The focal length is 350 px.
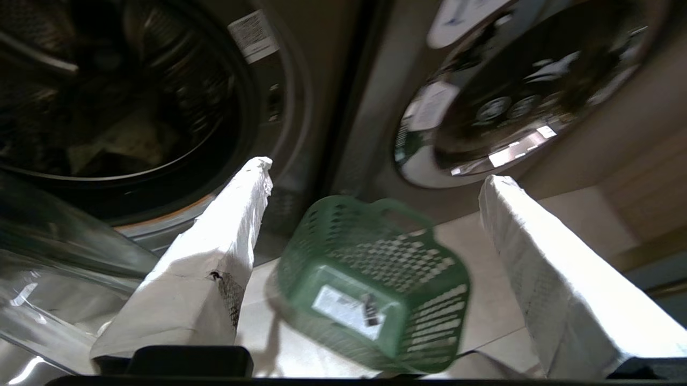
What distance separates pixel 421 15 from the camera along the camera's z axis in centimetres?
41.2

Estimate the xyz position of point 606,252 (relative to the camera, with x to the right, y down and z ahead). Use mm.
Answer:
(931, 198, 1233)

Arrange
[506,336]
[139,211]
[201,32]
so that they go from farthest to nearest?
[506,336] > [139,211] > [201,32]

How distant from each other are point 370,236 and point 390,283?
194 millimetres

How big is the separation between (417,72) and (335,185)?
0.332m

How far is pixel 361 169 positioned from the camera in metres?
0.702

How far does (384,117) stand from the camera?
0.561 metres

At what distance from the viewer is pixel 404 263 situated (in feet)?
2.858

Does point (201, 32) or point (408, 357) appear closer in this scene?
point (201, 32)

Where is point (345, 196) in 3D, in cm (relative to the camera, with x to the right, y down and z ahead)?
(0.3, 0.0, 77.1)

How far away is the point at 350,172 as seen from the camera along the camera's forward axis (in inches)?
28.07

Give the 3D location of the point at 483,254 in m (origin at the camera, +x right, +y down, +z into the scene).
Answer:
(0.451, 0.189, 1.132)

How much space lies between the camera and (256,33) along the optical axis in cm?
40.6

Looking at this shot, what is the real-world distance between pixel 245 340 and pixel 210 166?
48.2 centimetres

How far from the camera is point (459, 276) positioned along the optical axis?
30.30 inches

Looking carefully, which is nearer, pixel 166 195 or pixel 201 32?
pixel 201 32

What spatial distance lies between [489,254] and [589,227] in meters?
0.470

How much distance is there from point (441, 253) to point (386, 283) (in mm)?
241

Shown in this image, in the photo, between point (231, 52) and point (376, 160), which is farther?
point (376, 160)

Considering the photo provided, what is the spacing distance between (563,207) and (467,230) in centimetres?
44.8

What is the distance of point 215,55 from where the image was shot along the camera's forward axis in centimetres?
43.1

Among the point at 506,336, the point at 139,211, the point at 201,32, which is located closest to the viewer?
the point at 201,32

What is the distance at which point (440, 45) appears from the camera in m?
0.456
